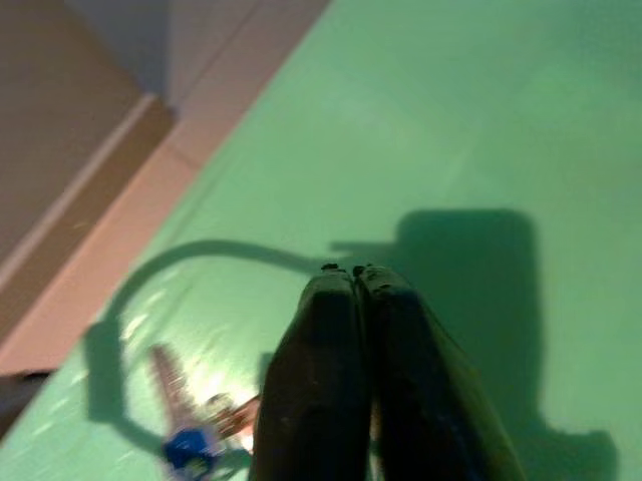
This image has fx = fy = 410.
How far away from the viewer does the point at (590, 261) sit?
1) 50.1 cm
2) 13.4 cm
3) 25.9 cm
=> 2)
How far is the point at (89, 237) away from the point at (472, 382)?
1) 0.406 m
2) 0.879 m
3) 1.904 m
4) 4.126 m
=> 2)
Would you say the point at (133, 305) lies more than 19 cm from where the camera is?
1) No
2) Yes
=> 1)
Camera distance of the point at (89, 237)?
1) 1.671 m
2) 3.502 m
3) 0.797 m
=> 3)
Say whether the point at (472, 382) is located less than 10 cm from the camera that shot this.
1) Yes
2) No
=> 1)
